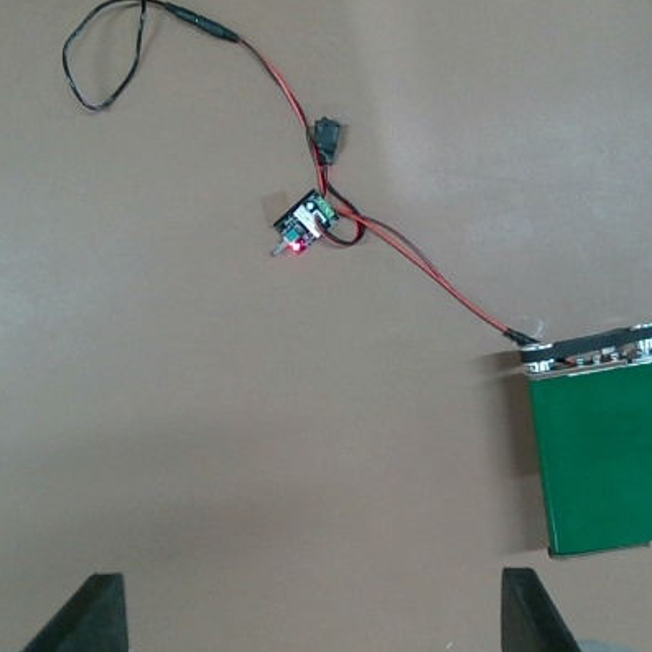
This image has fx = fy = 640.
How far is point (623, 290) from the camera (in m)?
0.576
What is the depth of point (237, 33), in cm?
55.5
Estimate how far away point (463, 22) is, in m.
0.555
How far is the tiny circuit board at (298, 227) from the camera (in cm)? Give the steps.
True size: about 6.4 cm
Opposite edges: (273, 251), (327, 202)
Apparent size = sqrt((327 - 273)^2 + (251 - 202)^2) = 73 px
Depth = focal length * true size / apparent size = 640 * 6.4 / 73 = 56.1 cm
